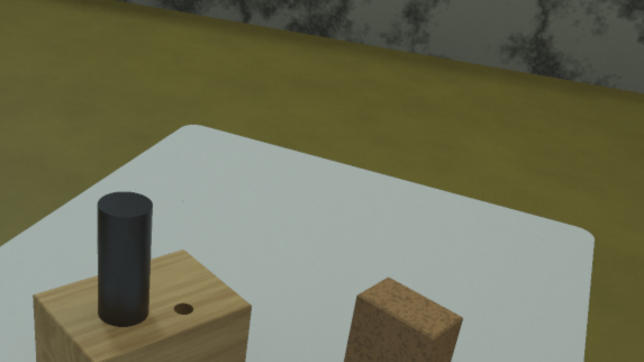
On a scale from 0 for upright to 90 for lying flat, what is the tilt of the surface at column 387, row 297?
90 degrees
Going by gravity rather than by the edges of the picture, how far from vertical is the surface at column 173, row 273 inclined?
90 degrees
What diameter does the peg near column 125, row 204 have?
1.8 cm
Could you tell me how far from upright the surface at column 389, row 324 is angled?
0 degrees
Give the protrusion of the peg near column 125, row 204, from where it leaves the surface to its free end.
4.5 cm
